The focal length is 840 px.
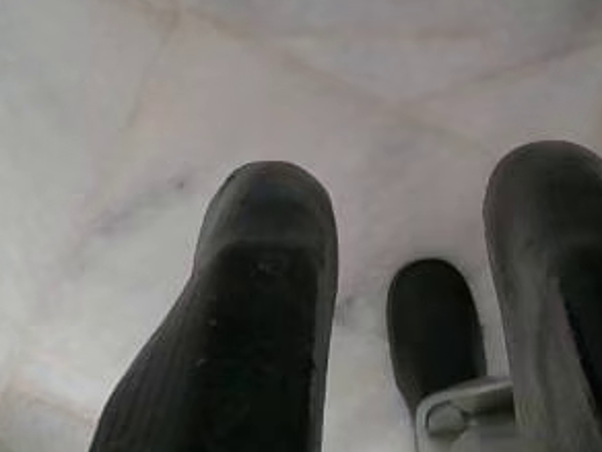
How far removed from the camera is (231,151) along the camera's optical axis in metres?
0.660

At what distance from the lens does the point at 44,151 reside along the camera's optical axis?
669mm

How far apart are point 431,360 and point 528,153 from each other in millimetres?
534

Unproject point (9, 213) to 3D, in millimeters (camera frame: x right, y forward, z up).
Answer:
(-228, 672, 11)

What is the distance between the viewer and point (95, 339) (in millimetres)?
670

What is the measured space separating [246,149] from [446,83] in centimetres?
16.6

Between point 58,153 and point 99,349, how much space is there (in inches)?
6.16

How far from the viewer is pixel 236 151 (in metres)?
0.659

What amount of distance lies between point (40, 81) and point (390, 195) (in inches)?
11.45

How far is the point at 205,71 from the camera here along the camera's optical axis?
660 mm

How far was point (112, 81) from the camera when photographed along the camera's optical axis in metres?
0.664

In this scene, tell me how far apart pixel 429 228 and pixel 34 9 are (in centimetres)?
35.8

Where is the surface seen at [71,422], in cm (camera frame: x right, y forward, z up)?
(-17.7, 67.3, -15.1)

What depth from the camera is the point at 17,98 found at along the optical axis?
66.9 cm

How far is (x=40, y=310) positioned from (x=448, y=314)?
1.038 ft

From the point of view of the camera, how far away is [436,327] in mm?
627

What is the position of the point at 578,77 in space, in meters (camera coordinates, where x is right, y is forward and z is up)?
(0.221, 0.645, 0.118)

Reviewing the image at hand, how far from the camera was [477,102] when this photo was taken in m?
0.649
